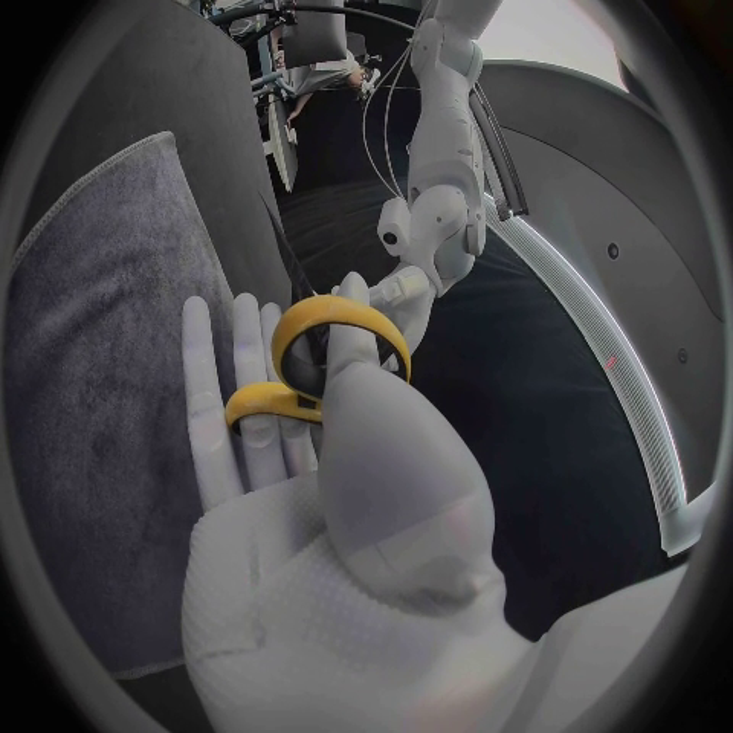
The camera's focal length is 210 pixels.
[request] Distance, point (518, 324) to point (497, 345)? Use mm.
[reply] 236 mm
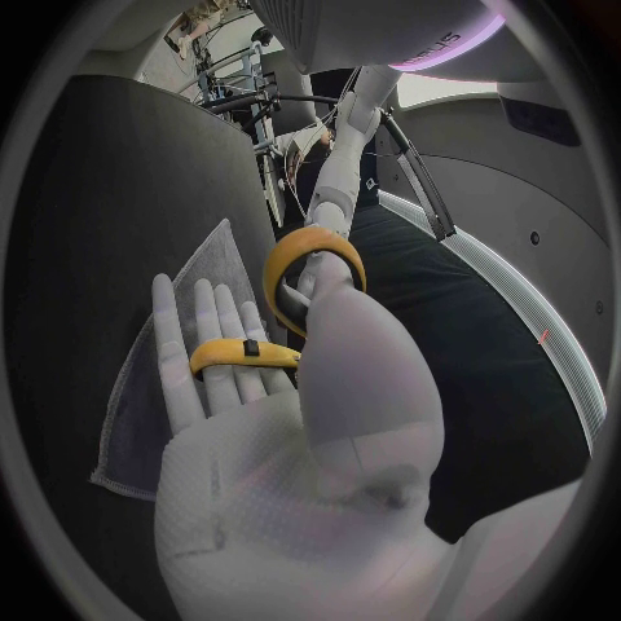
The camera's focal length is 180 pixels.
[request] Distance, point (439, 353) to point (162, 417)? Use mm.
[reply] 1160 mm
